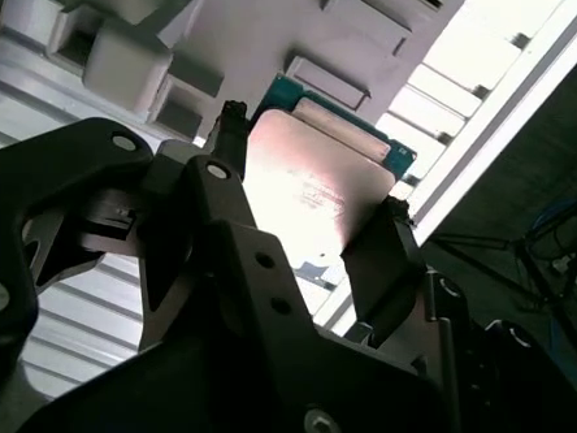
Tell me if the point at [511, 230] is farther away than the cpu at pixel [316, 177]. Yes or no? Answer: Yes
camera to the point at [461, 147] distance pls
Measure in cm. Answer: About 38.1 centimetres
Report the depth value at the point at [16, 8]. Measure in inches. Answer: About 12.9 inches
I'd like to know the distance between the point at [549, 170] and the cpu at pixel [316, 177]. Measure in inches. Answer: About 53.5 inches
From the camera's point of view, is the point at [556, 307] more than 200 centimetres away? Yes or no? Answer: No
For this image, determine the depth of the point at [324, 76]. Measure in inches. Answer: About 13.1 inches
